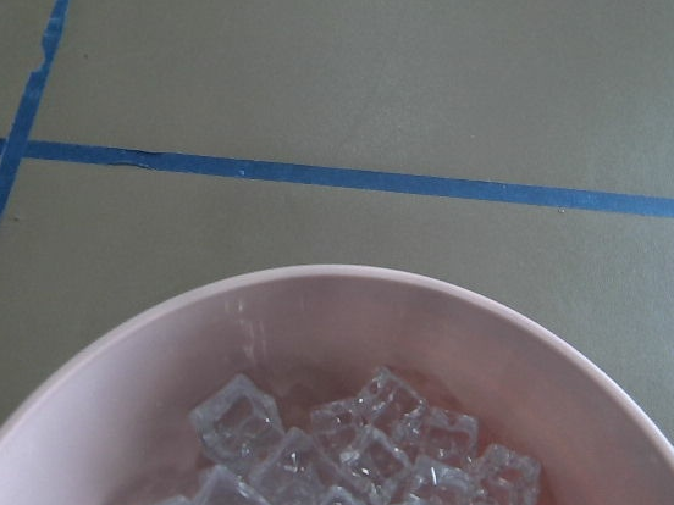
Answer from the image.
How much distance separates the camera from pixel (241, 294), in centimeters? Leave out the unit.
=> 16.1
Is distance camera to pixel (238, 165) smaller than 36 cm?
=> yes
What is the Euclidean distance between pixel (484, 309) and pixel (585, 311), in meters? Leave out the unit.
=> 0.123
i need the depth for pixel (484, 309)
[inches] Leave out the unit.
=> 6.2
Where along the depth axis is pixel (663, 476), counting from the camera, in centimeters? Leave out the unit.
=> 14.6
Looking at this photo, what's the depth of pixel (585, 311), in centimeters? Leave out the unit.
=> 25.7
